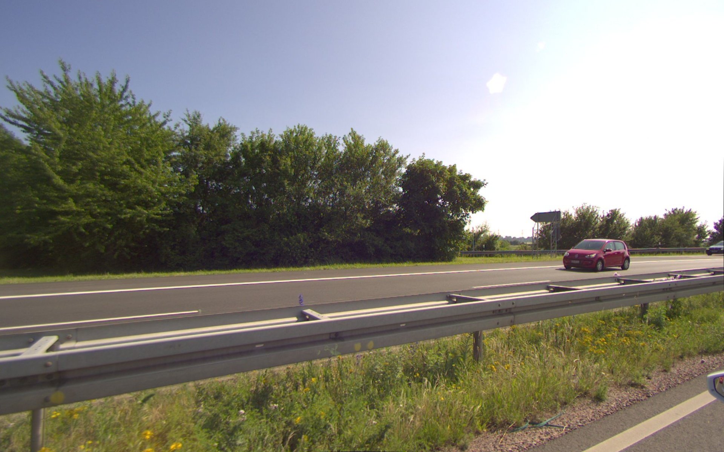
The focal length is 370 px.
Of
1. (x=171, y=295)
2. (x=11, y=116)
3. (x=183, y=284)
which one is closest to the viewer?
(x=171, y=295)

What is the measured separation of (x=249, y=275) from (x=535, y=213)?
23368 millimetres

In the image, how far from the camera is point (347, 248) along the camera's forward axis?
21.3 m

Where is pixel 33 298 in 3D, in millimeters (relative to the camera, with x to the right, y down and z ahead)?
(-7551, 1528, 8472)

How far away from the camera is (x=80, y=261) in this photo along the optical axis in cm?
2280

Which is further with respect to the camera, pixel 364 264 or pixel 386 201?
pixel 386 201

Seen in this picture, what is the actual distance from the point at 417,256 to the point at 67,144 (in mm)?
19695

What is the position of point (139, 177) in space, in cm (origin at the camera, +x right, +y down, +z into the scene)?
(-1267, -274, 2088)

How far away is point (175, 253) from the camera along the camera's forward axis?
22579 millimetres

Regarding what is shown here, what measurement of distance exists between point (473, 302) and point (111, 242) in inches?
1011

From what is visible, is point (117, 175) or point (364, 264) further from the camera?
point (117, 175)

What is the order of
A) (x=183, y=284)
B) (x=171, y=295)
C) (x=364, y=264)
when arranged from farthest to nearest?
(x=364, y=264) > (x=183, y=284) > (x=171, y=295)

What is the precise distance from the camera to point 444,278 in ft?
42.8

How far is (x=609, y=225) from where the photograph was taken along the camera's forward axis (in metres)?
43.8

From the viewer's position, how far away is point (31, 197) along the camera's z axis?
18.6 m

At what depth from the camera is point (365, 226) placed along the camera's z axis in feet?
78.8

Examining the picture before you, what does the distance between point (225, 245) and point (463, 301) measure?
21.4 m

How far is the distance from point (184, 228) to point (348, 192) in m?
10.4

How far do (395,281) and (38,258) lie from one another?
93.0ft

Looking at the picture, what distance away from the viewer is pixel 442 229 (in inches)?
918

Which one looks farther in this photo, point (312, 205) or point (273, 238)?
point (312, 205)

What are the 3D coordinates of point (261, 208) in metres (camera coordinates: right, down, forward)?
(-6.12, -1.13, 22.04)

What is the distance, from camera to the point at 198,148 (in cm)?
2277
